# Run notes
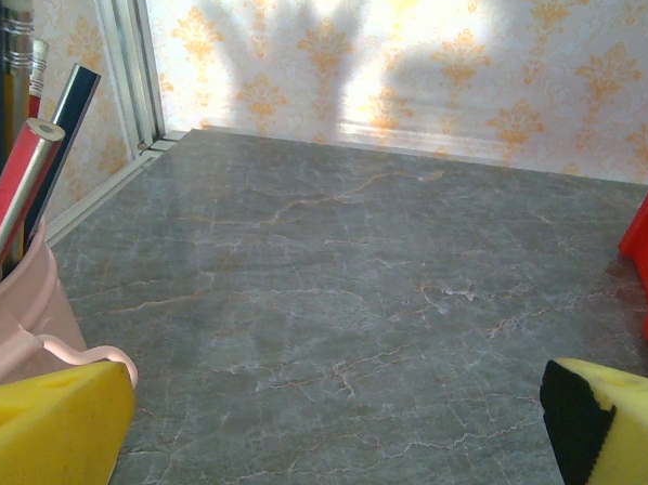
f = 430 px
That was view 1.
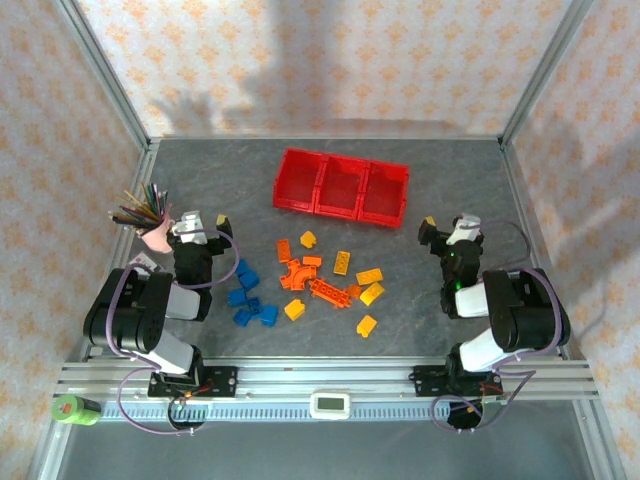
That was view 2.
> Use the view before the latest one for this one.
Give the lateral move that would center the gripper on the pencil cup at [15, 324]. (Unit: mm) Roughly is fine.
left: 88 millimeters
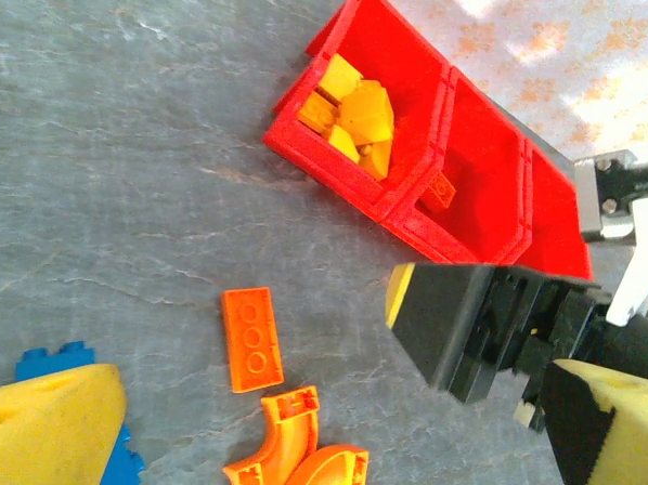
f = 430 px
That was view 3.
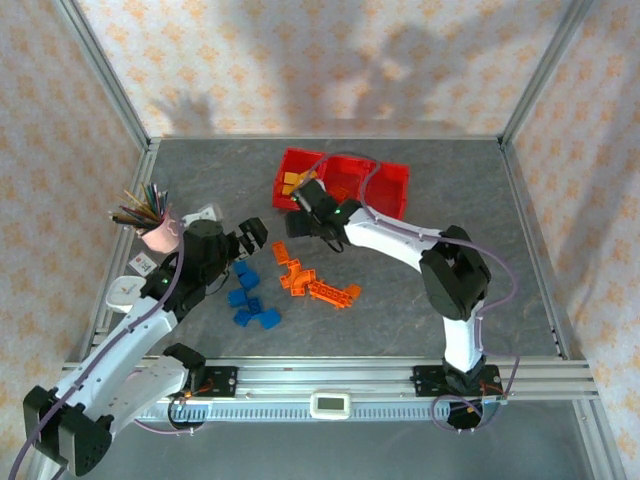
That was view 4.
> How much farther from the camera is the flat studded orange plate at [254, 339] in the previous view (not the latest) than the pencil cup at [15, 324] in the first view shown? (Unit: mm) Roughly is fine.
161 millimeters
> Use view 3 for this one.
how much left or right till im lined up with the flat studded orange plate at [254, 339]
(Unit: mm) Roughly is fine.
left: 49 millimeters
